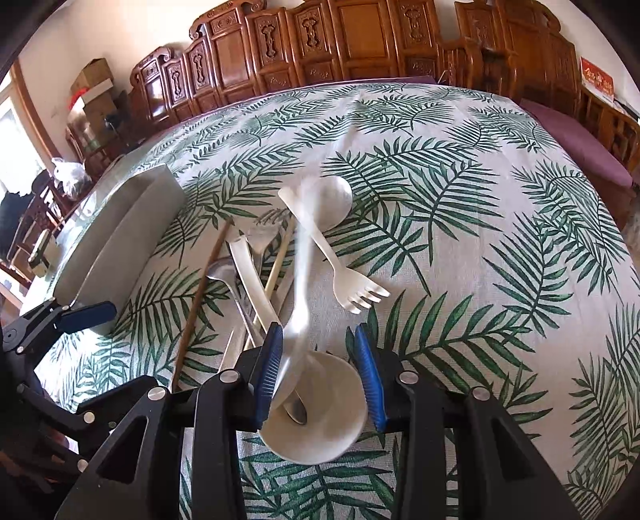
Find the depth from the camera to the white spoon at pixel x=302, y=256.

about 0.174 m

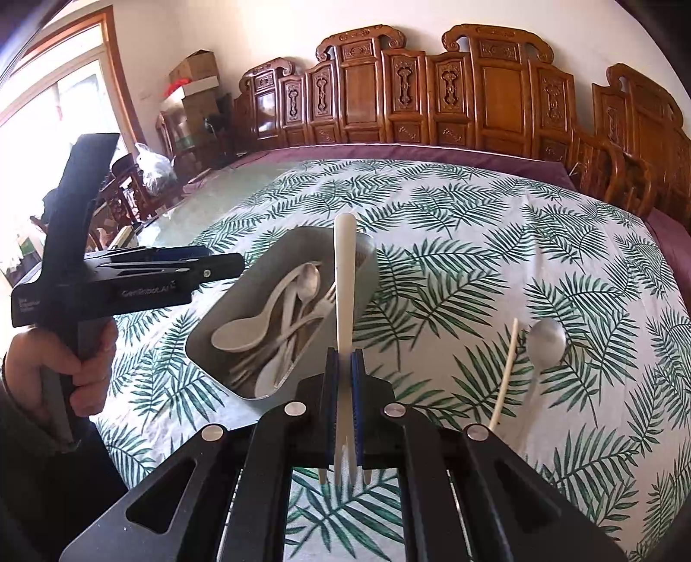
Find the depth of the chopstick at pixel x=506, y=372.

about 0.194 m

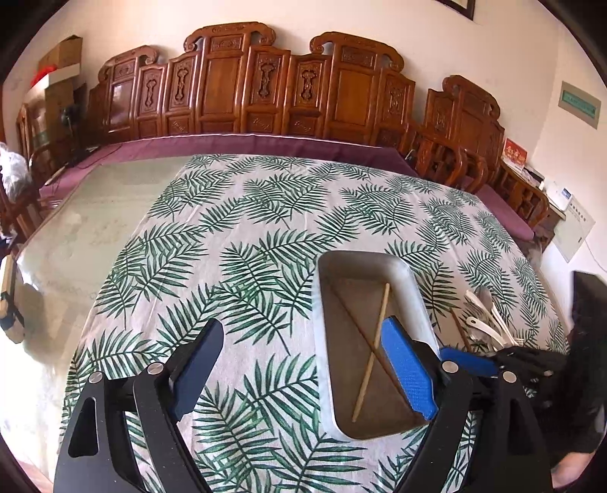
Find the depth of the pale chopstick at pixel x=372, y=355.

about 0.243 m

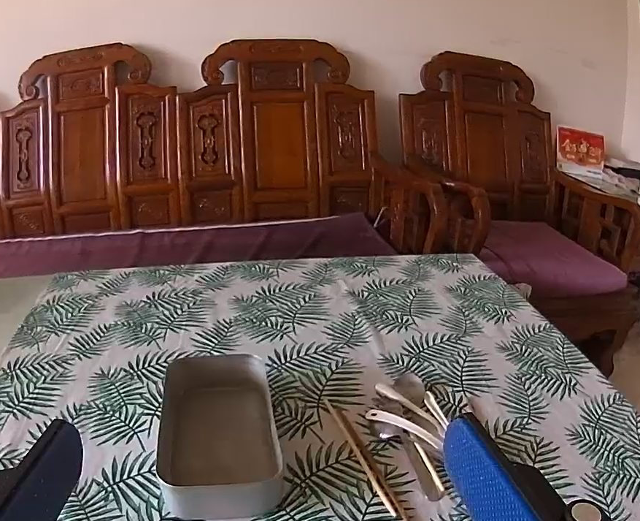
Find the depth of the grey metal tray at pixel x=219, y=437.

about 0.478 m

